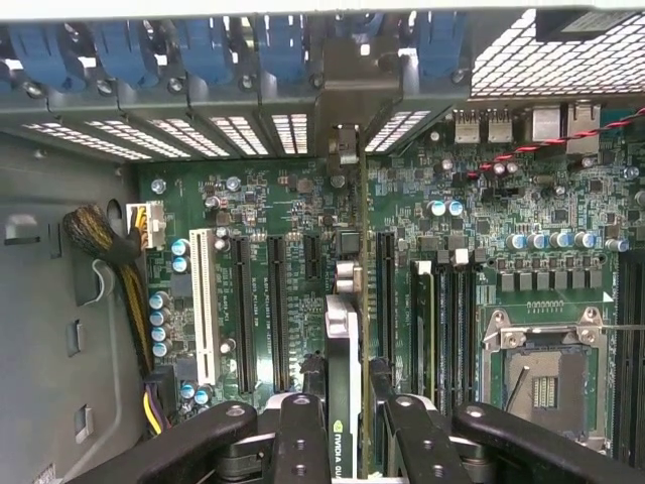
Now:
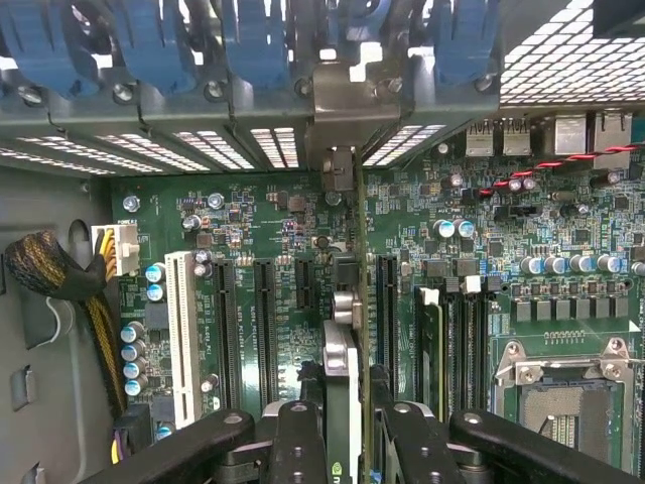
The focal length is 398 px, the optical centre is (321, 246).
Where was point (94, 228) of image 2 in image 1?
[128, 206]
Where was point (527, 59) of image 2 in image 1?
[499, 58]
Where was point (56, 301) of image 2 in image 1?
[100, 266]
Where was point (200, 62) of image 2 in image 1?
[235, 60]
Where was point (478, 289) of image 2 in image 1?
[466, 261]
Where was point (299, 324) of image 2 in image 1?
[307, 294]
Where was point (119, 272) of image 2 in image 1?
[150, 245]
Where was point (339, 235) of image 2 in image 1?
[342, 214]
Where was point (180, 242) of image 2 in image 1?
[202, 220]
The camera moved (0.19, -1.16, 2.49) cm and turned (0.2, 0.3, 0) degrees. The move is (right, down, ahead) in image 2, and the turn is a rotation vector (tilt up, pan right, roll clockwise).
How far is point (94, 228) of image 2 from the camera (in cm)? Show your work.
In image 1: (128, 206)
Lens distortion: small
Without the rotation = (128, 206) rotated by (-0.2, -0.3, 0) degrees = (125, 207)
Shift in x = 125 − 94 = 31 px
Pixels from centre = 125 − 321 = -196 px
Depth = (focal length × move right − pixels from centre × move ahead) ÷ shift = (398 × 0.19 − (-196) × 2.49) ÷ 31 = (75.62 − (-488.04)) ÷ 31 = 563.66 ÷ 31 = 18.2 cm
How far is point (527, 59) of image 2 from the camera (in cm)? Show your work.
In image 1: (499, 58)
Lens distortion: small
Without the rotation = (499, 58) rotated by (-0.2, -0.3, 0) degrees = (496, 60)
Shift in x = 496 − 527 = -31 px
Pixels from centre = 496 − 321 = 175 px
Depth = (focal length × move right − pixels from centre × move ahead) ÷ shift = (398 × 0.19 − 175 × 2.49) ÷ (-31) = (75.62 − 435.75) ÷ (-31) = -360.13 ÷ (-31) = 11.6 cm
